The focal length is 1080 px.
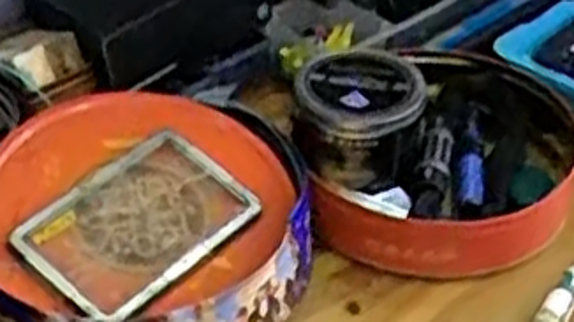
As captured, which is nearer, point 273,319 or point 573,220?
point 273,319

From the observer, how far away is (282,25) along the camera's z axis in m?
1.171

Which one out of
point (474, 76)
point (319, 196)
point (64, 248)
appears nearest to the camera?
point (64, 248)

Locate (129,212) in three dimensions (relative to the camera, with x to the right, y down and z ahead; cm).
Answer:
(-13.5, 4.4, 91.9)

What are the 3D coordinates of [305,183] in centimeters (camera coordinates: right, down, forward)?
(1.7, 2.1, 97.5)

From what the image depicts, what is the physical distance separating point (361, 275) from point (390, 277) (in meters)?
0.026

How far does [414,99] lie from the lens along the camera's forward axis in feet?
3.328

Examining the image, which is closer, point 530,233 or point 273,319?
point 273,319

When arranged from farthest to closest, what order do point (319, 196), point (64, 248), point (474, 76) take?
point (474, 76) > point (319, 196) > point (64, 248)

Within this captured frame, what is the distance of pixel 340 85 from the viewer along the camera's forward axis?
3.341 feet

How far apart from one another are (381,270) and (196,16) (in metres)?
0.354

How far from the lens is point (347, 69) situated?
1022 mm

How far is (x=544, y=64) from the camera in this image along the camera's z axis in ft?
3.768

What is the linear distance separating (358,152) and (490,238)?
0.148m

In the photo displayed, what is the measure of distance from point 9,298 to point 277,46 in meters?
0.457

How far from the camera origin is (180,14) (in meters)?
1.128

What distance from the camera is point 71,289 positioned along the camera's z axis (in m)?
0.857

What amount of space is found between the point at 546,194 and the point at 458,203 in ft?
0.303

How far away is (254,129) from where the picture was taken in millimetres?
1008

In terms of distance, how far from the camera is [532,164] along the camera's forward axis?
1.071 metres

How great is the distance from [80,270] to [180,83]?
262mm

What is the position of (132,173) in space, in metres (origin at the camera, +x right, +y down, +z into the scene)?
(-0.136, 0.011, 0.950)
